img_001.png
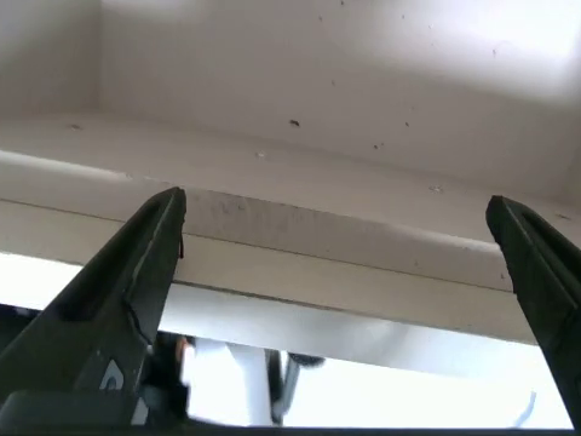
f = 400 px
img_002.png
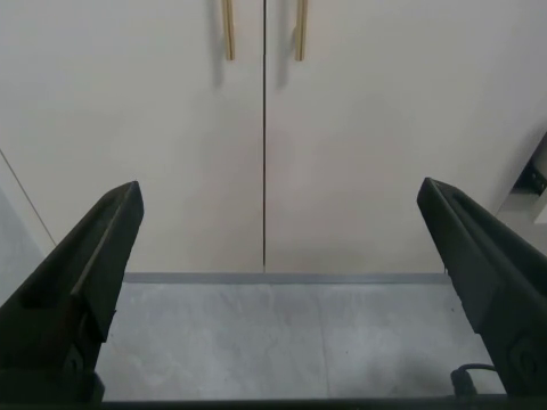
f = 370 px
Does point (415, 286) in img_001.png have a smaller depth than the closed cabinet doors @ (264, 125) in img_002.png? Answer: Yes
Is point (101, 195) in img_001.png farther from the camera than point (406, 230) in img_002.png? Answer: No
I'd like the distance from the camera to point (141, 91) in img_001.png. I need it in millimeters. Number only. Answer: 275
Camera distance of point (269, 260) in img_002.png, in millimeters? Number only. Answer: 706
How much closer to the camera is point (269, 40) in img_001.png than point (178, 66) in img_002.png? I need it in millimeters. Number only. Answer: 183
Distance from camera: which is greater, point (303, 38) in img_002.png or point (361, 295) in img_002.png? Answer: point (361, 295) in img_002.png
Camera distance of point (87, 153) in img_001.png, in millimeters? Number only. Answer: 162
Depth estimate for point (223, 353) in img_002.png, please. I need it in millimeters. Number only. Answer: 723
